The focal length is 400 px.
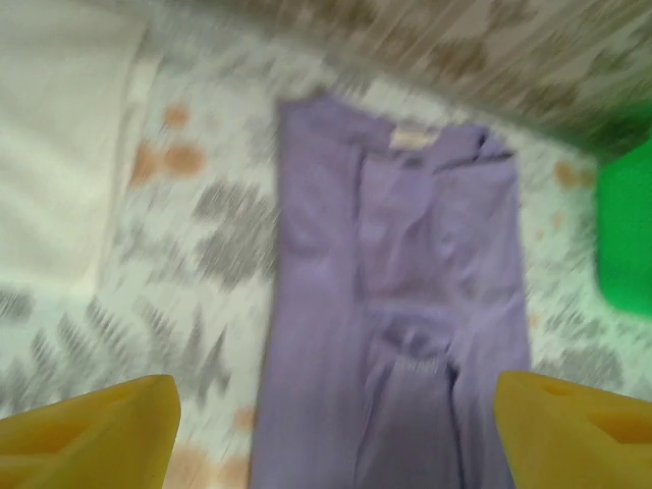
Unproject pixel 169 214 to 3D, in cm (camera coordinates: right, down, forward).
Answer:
(-12.6, -2.4, 31.2)

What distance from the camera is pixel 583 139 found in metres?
0.534

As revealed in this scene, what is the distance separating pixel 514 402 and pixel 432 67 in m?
0.440

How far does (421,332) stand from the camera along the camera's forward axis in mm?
381

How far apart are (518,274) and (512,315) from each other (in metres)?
0.047

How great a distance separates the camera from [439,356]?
0.384m

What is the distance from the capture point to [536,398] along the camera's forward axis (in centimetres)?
7.5

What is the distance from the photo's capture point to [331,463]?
12.84 inches

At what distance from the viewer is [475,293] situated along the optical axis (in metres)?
0.414

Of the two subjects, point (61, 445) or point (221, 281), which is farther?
point (221, 281)

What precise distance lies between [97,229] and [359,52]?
306 millimetres

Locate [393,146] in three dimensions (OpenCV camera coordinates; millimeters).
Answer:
(66, -102, 407)

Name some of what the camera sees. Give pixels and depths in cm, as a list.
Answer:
- cream t-shirt [57, 143]: 27.0 cm

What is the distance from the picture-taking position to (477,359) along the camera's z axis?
0.400 metres

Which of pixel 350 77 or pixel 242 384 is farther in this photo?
pixel 350 77

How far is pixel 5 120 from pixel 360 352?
0.316 metres

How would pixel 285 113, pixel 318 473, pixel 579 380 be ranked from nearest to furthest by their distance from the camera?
pixel 318 473
pixel 285 113
pixel 579 380

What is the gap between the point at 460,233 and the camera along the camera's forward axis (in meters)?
0.421
